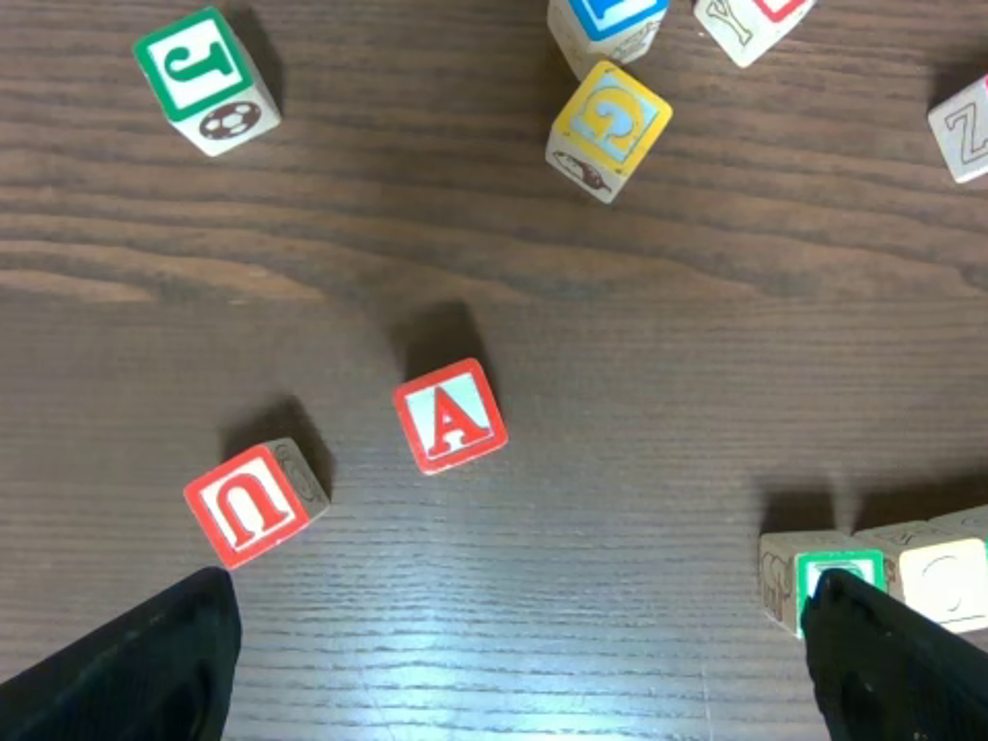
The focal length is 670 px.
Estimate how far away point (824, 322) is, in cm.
25.2
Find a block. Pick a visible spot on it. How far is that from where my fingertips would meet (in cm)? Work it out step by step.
Where the fingertips would meet: pixel (510, 608), depth ≈ 9.5 cm
Block: pixel (221, 112), depth ≈ 22.0 cm
Ahead = object depth - fingertip depth = 22.0 - 9.5 = 12.5 cm
Right of the fingertips ≈ -9.7 cm
Down from the fingertips ≈ -12.0 cm
Straight-line distance = √(ahead² + right² + down²) = √(12.5² + (-9.7)² + (-12.0)²) = 19.9 cm
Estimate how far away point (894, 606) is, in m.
0.079
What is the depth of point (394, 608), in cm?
24.2
